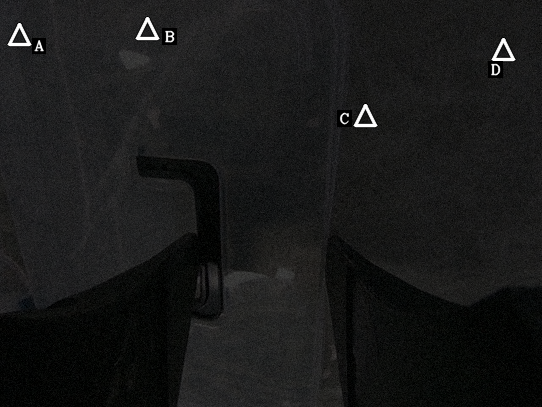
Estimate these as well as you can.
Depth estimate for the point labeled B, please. 14.6 centimetres
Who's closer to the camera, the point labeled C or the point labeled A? the point labeled C
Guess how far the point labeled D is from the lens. 11.3 centimetres
